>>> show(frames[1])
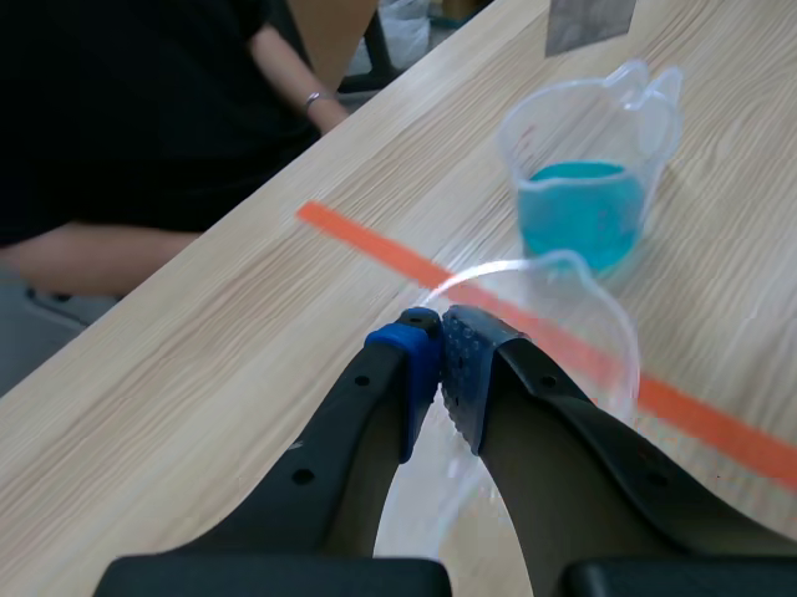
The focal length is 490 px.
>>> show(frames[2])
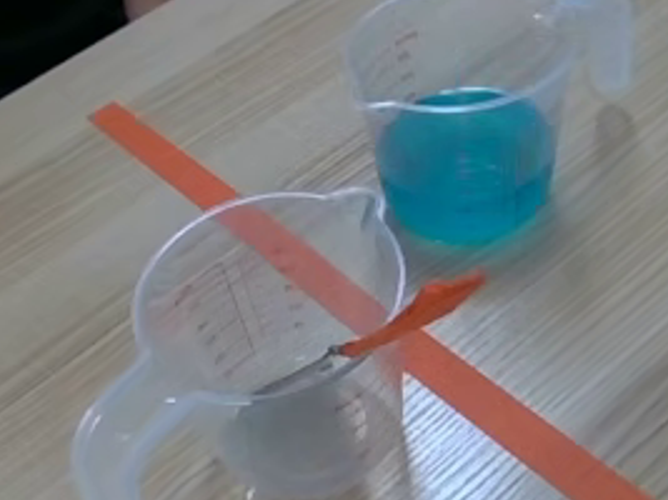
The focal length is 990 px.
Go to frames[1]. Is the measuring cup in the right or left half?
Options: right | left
right

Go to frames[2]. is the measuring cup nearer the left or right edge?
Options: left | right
left

